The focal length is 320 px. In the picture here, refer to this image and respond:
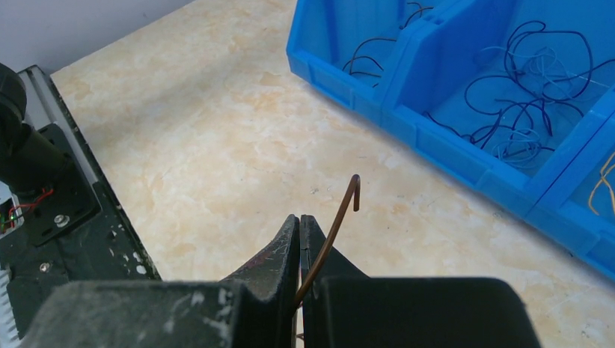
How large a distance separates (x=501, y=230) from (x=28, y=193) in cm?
49.6

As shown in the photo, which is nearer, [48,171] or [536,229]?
[536,229]

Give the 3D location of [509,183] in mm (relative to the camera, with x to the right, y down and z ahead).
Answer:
(155, 8, 245)

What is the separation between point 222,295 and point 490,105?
40.0cm

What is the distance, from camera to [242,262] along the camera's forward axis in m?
0.299

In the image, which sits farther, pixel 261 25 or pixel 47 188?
pixel 261 25

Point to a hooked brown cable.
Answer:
(339, 215)

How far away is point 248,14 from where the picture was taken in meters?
0.571

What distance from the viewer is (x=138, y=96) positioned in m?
0.479

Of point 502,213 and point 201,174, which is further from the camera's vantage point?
point 201,174

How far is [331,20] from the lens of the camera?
39.5cm

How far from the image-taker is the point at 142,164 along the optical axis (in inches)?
15.53

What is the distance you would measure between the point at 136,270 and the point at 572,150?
371 mm

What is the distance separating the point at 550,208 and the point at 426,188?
0.343ft

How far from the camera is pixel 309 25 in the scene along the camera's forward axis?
0.378 meters

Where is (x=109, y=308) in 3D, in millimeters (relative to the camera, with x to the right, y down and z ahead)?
(-19, 13, 32)

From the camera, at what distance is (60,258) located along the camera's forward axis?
324 mm

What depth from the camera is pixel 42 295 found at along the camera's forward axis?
0.302 meters
